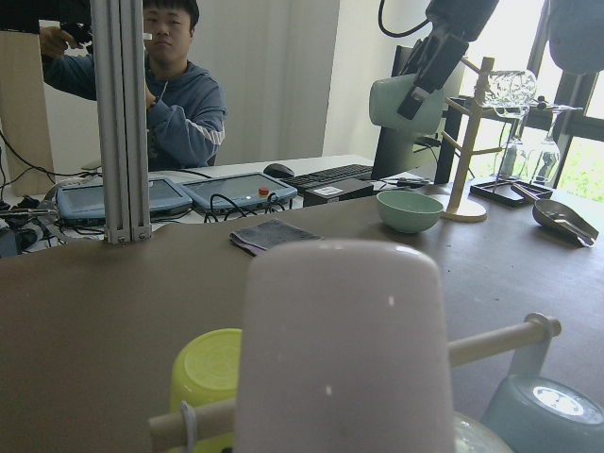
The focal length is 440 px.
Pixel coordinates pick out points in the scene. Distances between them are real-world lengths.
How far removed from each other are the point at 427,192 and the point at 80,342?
90.6 cm

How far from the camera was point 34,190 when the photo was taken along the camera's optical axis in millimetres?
1132

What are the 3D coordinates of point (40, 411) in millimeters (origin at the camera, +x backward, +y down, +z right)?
(-387, 162, -233)

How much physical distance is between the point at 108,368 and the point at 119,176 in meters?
0.32

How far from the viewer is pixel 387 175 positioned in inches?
44.88

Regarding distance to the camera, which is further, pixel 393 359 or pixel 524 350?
pixel 524 350

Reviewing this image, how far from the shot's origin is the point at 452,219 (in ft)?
3.17

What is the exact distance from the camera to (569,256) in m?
0.83

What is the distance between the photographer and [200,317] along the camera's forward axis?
0.54 metres

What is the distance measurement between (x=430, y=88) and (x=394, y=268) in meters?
0.48

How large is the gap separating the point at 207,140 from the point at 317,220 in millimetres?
728

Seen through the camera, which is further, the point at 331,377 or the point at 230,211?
the point at 230,211

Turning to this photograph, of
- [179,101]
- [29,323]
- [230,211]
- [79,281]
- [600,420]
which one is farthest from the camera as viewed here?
[179,101]

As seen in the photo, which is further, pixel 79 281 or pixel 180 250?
pixel 180 250

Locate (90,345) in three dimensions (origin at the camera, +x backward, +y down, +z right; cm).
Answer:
(-47.3, 12.6, -22.9)

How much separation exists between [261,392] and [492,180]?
4.216ft

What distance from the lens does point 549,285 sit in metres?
0.71

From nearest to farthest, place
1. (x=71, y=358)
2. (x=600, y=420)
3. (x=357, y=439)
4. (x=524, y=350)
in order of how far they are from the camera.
(x=357, y=439)
(x=600, y=420)
(x=524, y=350)
(x=71, y=358)

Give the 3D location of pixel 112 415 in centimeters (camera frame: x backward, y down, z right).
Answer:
(-39.1, 16.7, -16.9)

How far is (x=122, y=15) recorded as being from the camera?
1.924 feet

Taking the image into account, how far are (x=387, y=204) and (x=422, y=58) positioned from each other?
34.3 centimetres

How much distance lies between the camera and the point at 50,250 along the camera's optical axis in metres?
0.66

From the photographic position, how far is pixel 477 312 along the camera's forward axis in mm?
613
